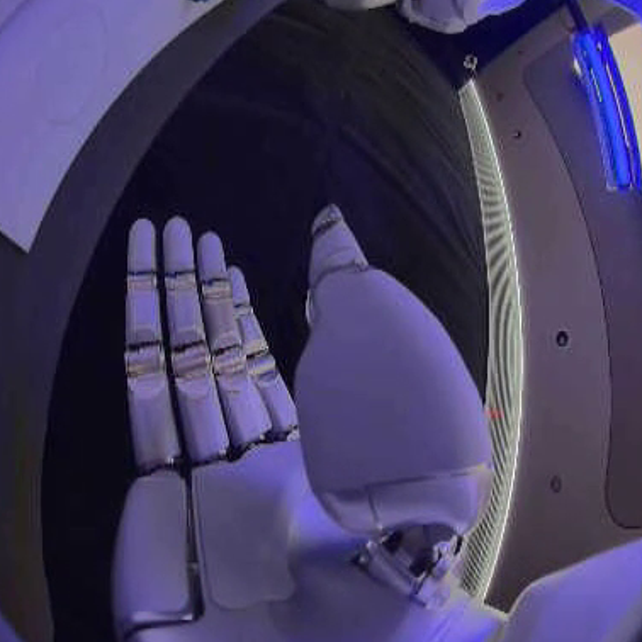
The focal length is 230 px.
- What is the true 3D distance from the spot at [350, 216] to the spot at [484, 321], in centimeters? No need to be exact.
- Approximately 96 cm
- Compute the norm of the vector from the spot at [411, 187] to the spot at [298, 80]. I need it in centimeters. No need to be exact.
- Approximately 60 cm
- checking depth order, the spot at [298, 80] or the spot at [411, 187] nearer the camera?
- The spot at [298, 80]
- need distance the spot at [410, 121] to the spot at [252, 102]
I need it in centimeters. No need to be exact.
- Approximately 88 cm
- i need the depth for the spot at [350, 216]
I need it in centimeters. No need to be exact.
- Approximately 72 cm
